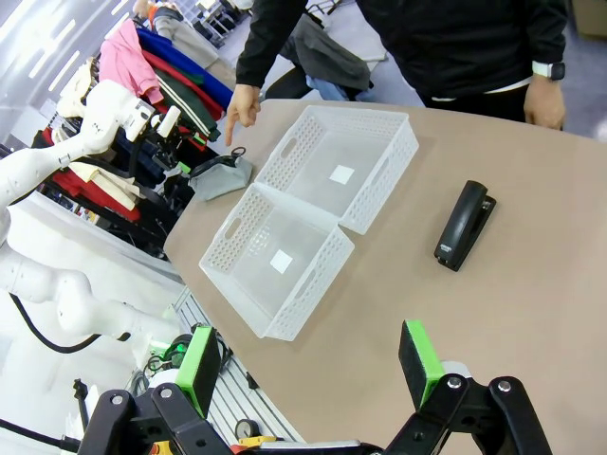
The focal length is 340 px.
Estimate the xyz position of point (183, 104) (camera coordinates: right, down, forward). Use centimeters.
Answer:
(-67.7, -72.7, 176.9)

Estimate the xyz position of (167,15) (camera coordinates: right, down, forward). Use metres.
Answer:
(-1.156, -1.850, 2.350)

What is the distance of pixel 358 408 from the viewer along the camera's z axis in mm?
428

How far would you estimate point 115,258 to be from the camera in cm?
192.5

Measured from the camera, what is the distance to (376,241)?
1.789 ft

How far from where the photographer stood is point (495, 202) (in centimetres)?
43.2

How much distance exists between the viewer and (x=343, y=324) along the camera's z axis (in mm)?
511

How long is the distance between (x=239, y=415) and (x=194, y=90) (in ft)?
5.65

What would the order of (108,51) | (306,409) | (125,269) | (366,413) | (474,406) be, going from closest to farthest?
(474,406)
(366,413)
(306,409)
(108,51)
(125,269)

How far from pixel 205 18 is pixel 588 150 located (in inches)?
209.43

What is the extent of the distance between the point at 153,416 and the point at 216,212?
0.87 meters

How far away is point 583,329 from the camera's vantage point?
11.40 inches

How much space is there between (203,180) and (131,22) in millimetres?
1496

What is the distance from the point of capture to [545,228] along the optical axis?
1.221 ft

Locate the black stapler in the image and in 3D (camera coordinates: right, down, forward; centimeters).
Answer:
[464,227], at (20.8, -0.9, 41.5)

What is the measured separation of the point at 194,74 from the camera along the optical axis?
5.899 feet

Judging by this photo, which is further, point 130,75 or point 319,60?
point 319,60
